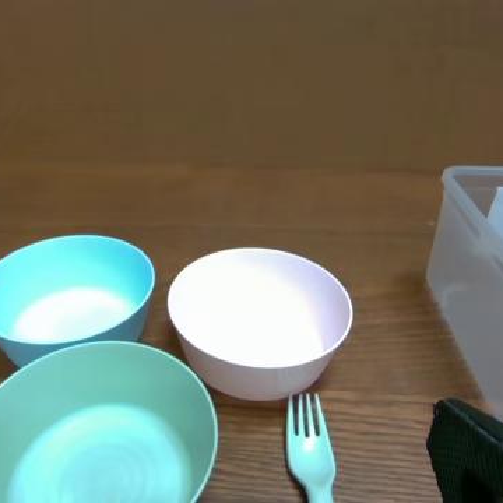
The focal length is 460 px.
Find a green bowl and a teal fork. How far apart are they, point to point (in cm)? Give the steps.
Green bowl: pixel (102, 426), depth ≈ 26.3 cm
Teal fork: pixel (310, 453), depth ≈ 24.6 cm
Difference across the image ≈ 11.8 cm
Depth difference = 26.3 − 24.6 = 1.7 cm
Distance = √(difference across the image² + depth difference²) = √(11.8² + 1.7²) = 11.9 cm
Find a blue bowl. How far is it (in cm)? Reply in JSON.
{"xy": [62, 295], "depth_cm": 36.0}
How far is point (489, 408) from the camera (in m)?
0.28
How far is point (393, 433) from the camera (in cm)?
26.6
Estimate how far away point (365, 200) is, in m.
0.52
